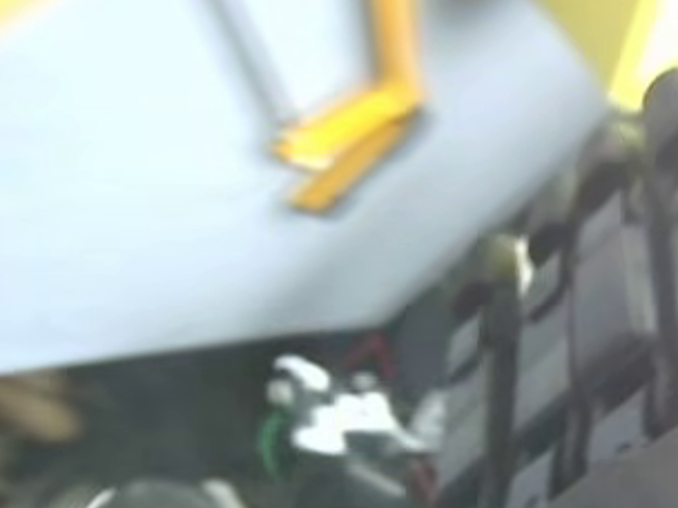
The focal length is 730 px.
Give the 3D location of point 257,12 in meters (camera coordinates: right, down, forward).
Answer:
(-0.029, -0.094, 0.328)

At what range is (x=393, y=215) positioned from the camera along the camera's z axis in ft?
2.00

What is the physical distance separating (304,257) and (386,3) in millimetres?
252

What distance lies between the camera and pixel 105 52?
0.997 feet

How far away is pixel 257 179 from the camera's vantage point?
44.1cm

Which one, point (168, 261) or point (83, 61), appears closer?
point (83, 61)

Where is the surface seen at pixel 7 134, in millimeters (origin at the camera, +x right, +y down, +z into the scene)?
(-116, -41, 314)

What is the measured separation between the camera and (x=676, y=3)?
270mm

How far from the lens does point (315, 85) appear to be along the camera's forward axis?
1.295ft

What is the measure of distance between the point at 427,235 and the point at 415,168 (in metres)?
0.16

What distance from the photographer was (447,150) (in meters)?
0.56

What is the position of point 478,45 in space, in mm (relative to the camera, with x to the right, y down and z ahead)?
(81, -121, 446)

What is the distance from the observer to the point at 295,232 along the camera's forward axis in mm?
530

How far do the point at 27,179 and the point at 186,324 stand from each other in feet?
0.76

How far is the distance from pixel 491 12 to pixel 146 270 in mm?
241

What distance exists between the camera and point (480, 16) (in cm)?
41.7

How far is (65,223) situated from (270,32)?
129mm

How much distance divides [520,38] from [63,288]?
0.29 metres

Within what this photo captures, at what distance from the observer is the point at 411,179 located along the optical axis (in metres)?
0.56
